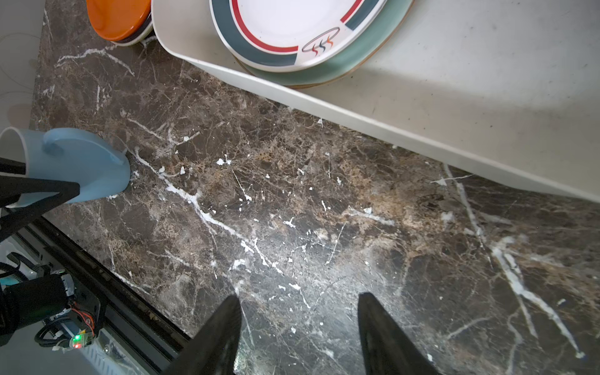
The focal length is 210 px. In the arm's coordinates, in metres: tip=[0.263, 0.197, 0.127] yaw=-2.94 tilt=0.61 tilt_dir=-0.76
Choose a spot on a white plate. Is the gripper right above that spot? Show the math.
White plate: at (280, 35)
Where the gripper would land: (343, 244)
Error right in the picture ~ -0.052 m
Error up in the picture ~ 0.184 m
Picture right, in the arm's axes = (cos(yaw), sin(yaw)) = (cos(-2.94), sin(-2.94)) = (-0.980, -0.200)
Picture up, in the arm's axes = (-sin(yaw), cos(yaw)) = (0.200, -0.980)
Move = error right * picture right + error up * picture up = -0.052 * (-0.980, -0.200) + 0.184 * (0.200, -0.980) = (0.088, -0.170) m
New position = tip + move = (0.263, 0.197) + (0.088, -0.170) = (0.351, 0.027) m
Length of the move = sqrt(0.088**2 + (-0.170)**2) = 0.191 m
Lined up (within 0.02 m)? 0.191 >= 0.02, so no
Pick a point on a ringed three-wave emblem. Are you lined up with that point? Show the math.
Ringed three-wave emblem: at (319, 43)
Where the gripper would land: (343, 244)
Error right in the picture ~ -0.013 m
Error up in the picture ~ 0.166 m
Picture right, in the arm's axes = (cos(yaw), sin(yaw)) = (cos(-2.94), sin(-2.94)) = (-0.980, -0.200)
Picture up, in the arm's axes = (-sin(yaw), cos(yaw)) = (0.200, -0.980)
Move = error right * picture right + error up * picture up = -0.013 * (-0.980, -0.200) + 0.166 * (0.200, -0.980) = (0.046, -0.160) m
New position = tip + move = (0.263, 0.197) + (0.046, -0.160) = (0.309, 0.037) m
Length of the move = sqrt(0.046**2 + (-0.160)**2) = 0.166 m
Lined up (within 0.02 m)? 0.166 >= 0.02, so no
